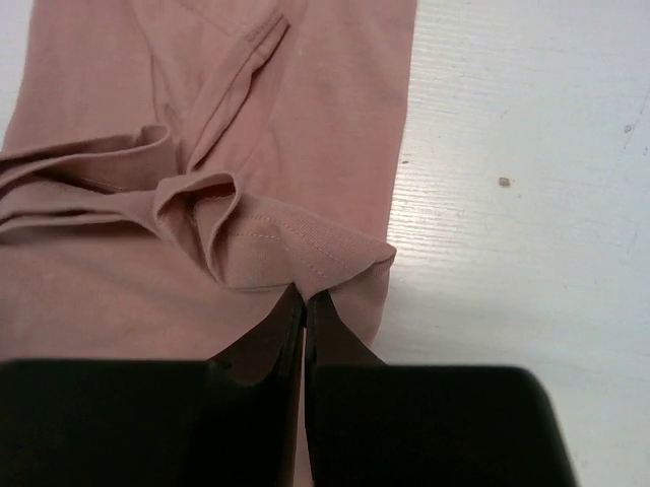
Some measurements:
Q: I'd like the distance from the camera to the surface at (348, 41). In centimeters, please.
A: 21.9 centimeters
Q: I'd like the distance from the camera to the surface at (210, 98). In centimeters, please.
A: 21.6 centimeters
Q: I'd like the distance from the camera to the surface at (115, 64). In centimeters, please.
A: 22.6 centimeters
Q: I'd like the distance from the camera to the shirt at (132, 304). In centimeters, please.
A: 20.4 centimeters
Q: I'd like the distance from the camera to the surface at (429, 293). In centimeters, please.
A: 21.8 centimeters
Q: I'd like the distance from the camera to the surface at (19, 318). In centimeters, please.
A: 20.9 centimeters
